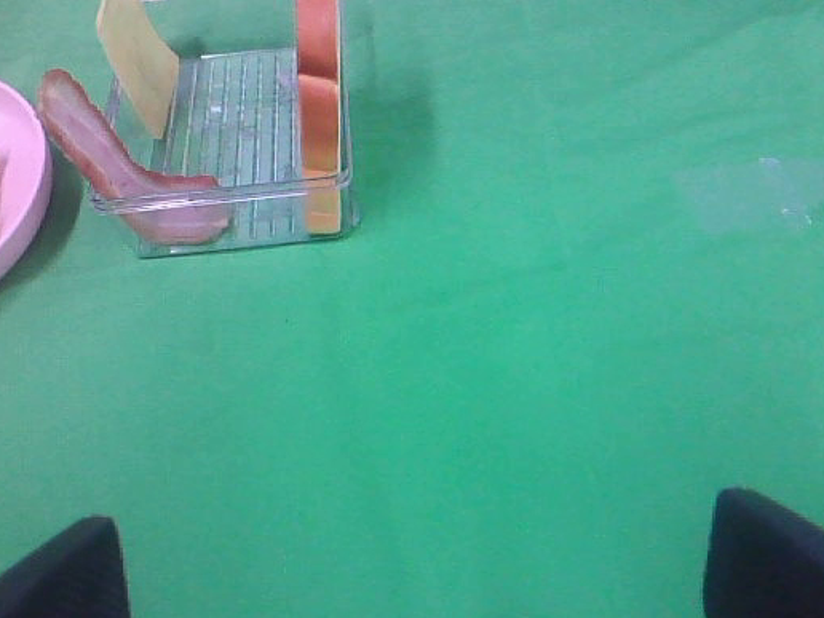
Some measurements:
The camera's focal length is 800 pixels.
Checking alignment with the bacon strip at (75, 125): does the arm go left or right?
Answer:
I'm going with left.
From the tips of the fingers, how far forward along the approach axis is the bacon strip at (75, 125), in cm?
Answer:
30.4 cm ahead.
